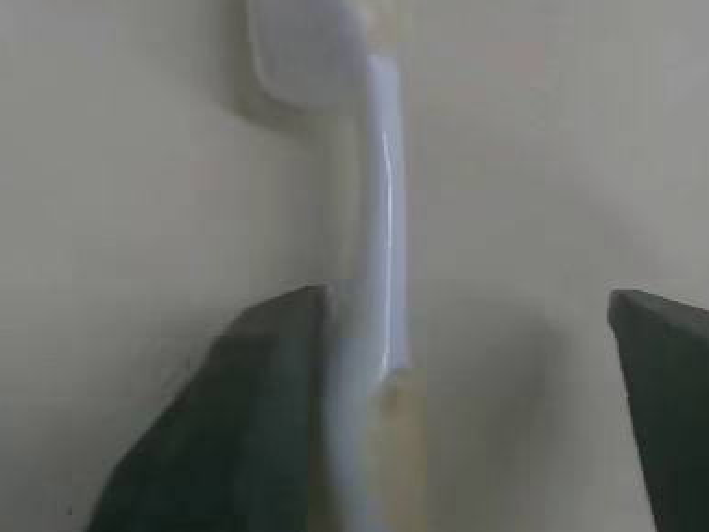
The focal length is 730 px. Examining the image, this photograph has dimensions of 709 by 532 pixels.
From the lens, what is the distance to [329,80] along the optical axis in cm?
10.1

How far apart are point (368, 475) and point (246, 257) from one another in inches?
1.33

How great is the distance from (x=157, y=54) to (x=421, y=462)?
6.8cm

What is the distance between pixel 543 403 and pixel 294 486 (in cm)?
4.3

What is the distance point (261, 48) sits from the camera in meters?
0.11

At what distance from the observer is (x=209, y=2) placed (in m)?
0.11

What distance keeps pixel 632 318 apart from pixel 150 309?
2.42 inches

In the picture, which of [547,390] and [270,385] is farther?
[547,390]

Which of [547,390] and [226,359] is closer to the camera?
[226,359]

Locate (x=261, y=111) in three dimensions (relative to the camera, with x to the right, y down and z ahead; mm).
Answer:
(-13, -22, 105)

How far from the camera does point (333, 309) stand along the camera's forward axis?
95mm

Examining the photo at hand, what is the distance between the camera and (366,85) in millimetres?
97

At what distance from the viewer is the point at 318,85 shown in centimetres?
10.2

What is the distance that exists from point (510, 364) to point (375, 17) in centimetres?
5.2

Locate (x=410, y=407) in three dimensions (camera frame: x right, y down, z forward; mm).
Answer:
(8, 19, 96)

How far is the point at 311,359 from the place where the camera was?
8.3 cm

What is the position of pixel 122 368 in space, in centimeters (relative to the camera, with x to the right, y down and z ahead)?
(-2.9, 1.3, 9.5)

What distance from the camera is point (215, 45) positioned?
0.353ft

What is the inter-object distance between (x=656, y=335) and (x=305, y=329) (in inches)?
1.62

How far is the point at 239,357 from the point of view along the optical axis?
0.244ft
